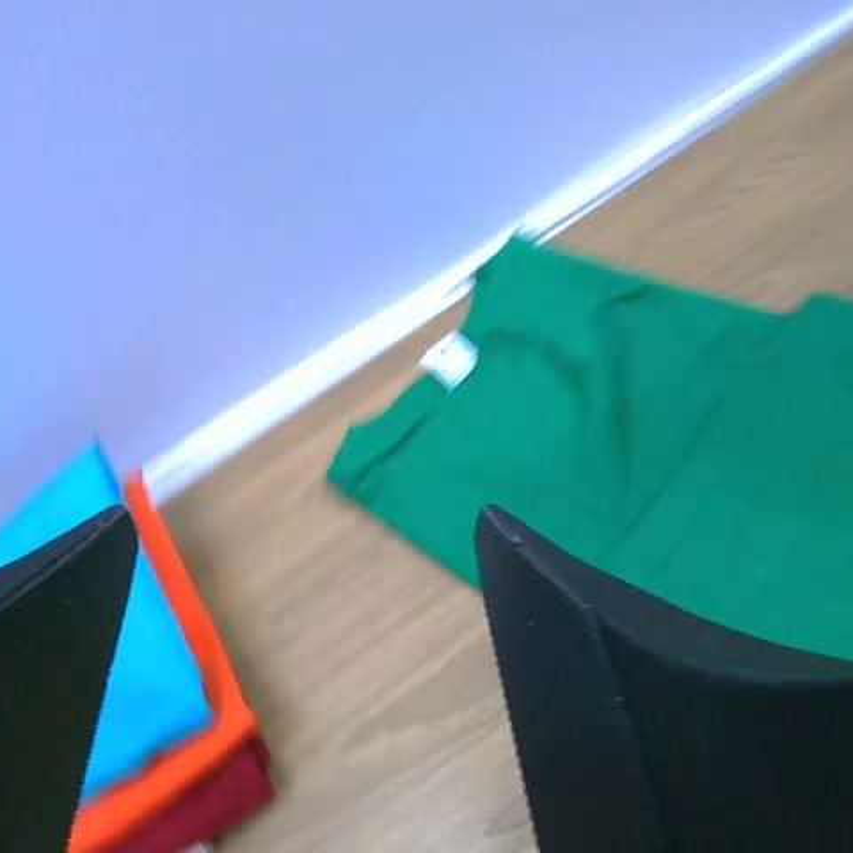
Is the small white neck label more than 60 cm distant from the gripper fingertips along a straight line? no
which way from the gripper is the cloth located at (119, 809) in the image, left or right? left
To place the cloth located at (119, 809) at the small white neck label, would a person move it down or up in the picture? up
